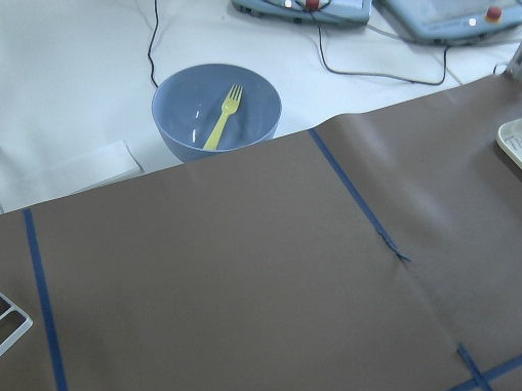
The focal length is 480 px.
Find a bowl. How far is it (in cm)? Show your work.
Location: (188, 100)
Edge pixels: (156, 123), (274, 91)
Size in pixels = sqrt((274 - 156)**2 + (123 - 91)**2) = 122 px
Actual size ~ 19.1 cm
Distance = focal length * actual size / size in pixels = 480 * 19.1 / 122 = 75.1 cm
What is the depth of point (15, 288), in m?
0.530
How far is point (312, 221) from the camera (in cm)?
60.0
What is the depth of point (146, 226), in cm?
58.4
